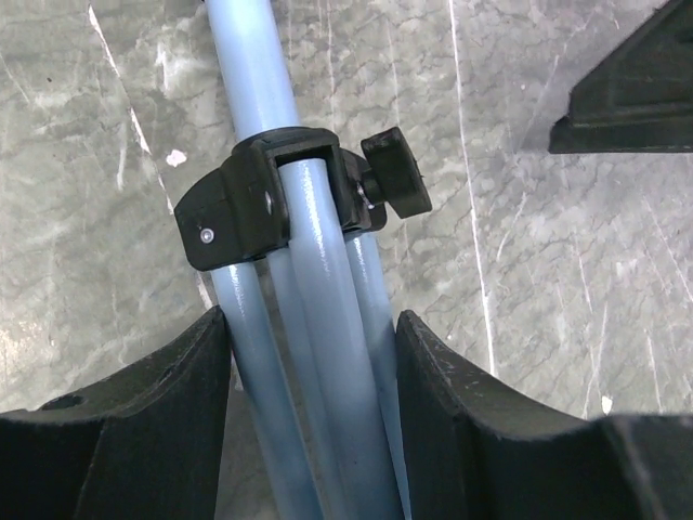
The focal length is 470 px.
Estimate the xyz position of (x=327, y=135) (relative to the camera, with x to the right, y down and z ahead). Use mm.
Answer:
(-5, -32, 121)

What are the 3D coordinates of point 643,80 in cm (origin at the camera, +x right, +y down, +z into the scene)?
(9.6, -5.8, 15.2)

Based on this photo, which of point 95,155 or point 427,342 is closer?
point 427,342

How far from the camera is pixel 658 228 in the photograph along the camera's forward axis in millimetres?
306

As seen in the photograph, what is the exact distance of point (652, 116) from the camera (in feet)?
0.502

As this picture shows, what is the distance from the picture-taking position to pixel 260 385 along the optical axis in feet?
0.431

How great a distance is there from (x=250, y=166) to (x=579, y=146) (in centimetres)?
17.2

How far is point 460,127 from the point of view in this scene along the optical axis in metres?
0.240

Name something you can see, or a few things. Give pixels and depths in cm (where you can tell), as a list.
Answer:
- black collar (249, 204): 11.7 cm
- folded legs (314, 433)

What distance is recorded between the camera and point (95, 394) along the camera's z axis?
79mm

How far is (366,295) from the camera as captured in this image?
13.1cm

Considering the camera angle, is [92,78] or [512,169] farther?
[512,169]

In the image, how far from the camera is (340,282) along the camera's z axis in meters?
0.112

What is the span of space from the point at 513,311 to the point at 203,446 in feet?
0.561

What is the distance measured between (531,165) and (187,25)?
0.611 feet

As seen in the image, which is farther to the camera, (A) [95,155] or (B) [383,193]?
(A) [95,155]

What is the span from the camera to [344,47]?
21.6 centimetres

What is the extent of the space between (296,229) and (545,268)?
0.179m
